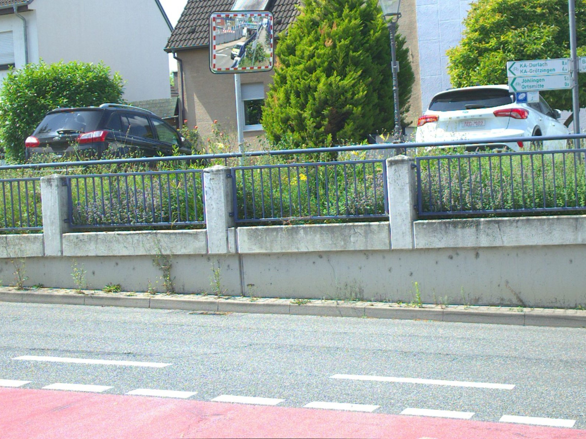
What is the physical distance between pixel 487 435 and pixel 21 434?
9.76 feet

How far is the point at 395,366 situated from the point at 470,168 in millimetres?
5903

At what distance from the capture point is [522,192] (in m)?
15.8

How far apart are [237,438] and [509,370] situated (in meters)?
4.06

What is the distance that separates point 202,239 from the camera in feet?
55.9

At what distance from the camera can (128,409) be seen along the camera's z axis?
347 inches

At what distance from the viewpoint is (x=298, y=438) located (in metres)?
7.92

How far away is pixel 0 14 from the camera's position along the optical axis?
147ft

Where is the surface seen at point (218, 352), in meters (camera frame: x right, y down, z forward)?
(-0.71, 1.26, 11.92)

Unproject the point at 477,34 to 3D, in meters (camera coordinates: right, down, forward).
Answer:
(5.29, -5.27, 36.17)

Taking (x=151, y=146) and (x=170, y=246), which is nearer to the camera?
(x=170, y=246)

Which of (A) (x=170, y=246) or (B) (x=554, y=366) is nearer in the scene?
(B) (x=554, y=366)

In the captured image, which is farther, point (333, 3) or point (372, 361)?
point (333, 3)

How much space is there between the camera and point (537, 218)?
15.6 meters

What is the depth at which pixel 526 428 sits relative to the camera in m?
8.35

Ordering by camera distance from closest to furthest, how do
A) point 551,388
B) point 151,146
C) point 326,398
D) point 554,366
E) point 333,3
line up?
point 326,398, point 551,388, point 554,366, point 151,146, point 333,3

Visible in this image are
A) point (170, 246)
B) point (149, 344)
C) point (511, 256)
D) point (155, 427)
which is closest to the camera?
point (155, 427)

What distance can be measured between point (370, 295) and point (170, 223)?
10.2 ft

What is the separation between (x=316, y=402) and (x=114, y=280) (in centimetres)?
887

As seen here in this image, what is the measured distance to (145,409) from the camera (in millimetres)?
8793

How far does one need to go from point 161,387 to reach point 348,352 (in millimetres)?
2870

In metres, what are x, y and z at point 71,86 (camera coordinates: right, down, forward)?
(-5.77, -3.44, 32.60)

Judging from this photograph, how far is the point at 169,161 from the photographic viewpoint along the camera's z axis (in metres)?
19.1
